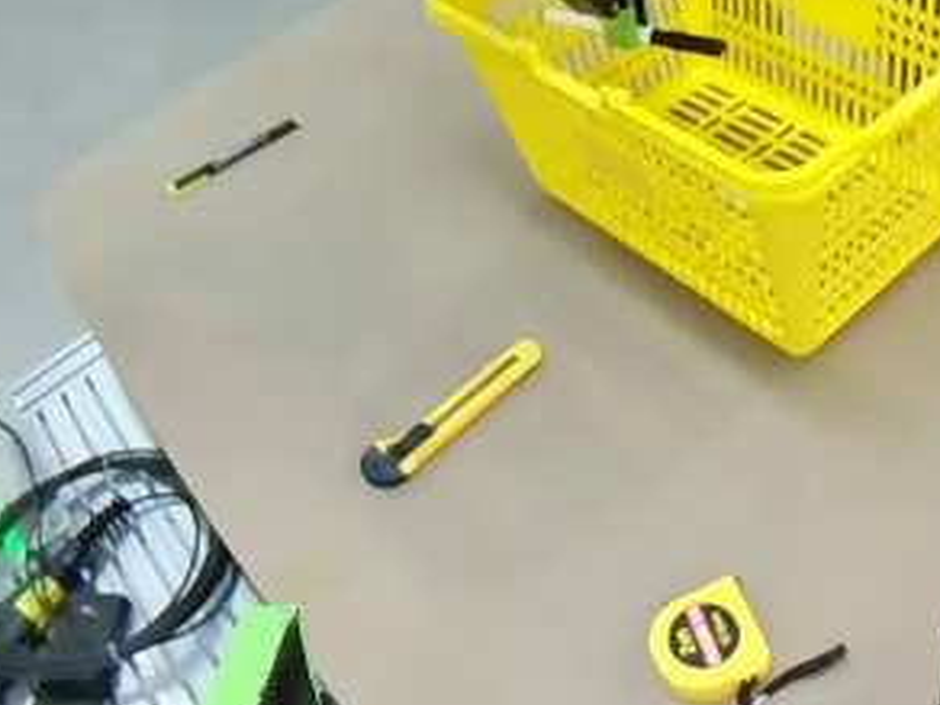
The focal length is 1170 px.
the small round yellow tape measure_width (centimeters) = 5.8
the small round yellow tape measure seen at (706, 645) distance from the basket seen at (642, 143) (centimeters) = 28.4
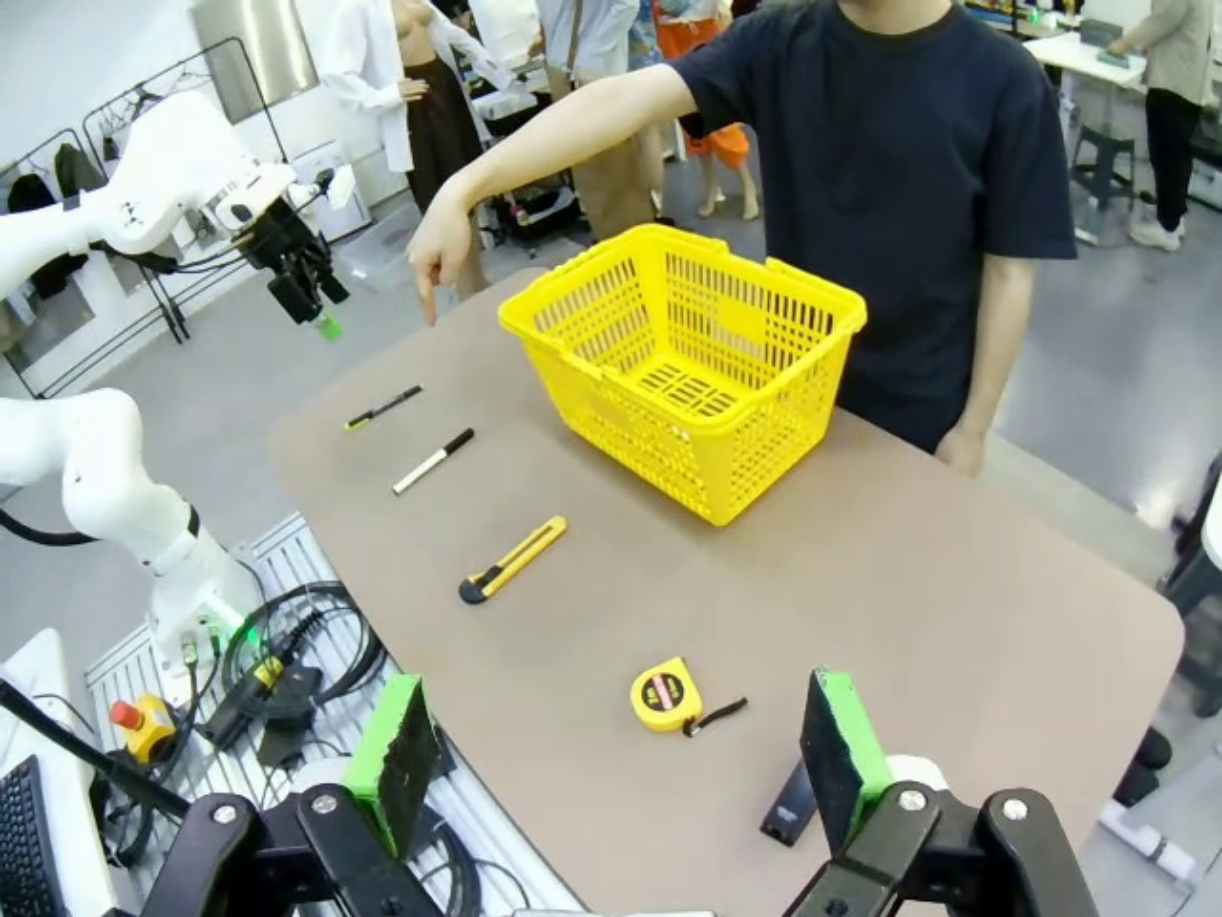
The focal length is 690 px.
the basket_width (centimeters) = 37.1
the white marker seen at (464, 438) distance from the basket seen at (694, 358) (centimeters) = 32.8
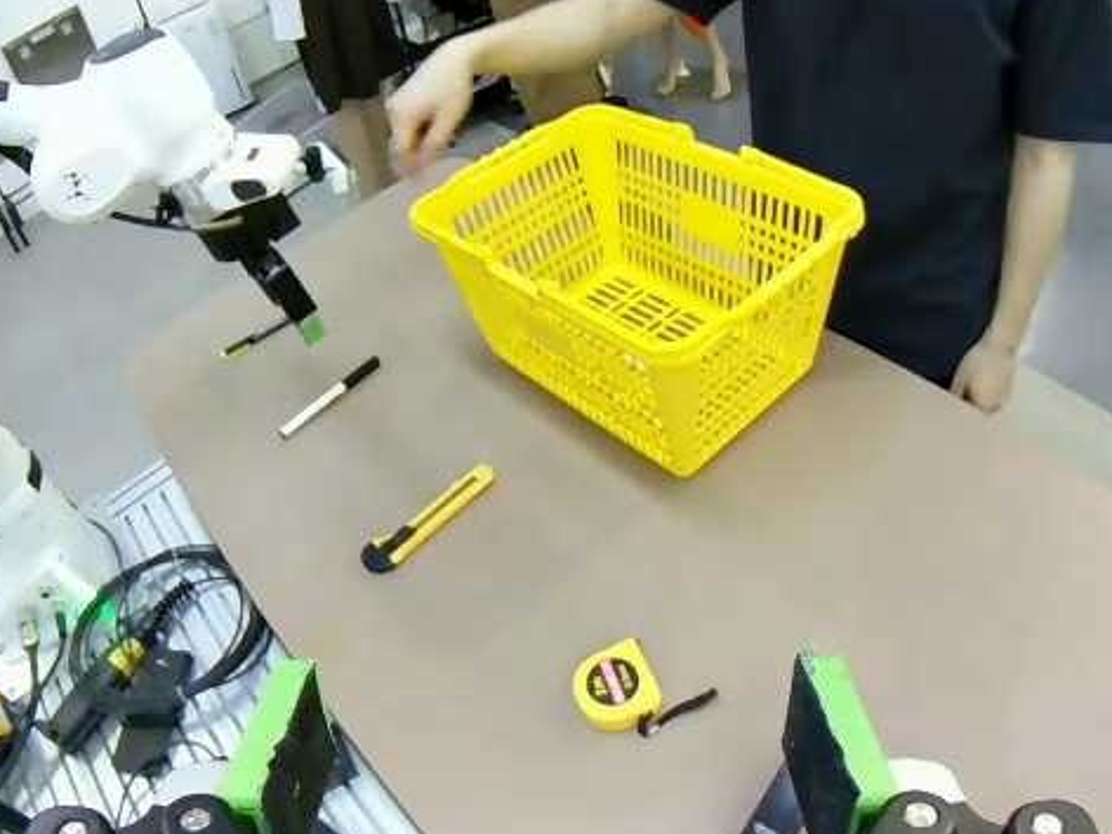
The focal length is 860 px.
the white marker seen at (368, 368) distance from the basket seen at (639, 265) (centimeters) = 32.0
